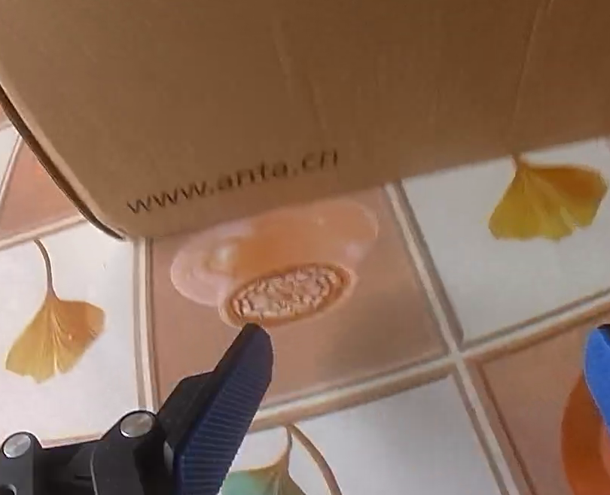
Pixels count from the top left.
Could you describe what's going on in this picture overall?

A cardboard box with a web address printed on it sits on a surface patterned with tile-like squares showing yellow leaves and other designs. The blue-tipped fingers of a gripper reach in from the bottom and right edges of the view.

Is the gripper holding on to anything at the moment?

No, the gripper is open and doesn't appear to be holding anything.

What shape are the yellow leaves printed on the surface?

Fan-shaped

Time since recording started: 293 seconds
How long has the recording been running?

The recording has been running for 293 seconds.

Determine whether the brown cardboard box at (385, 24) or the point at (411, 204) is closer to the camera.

the brown cardboard box at (385, 24)

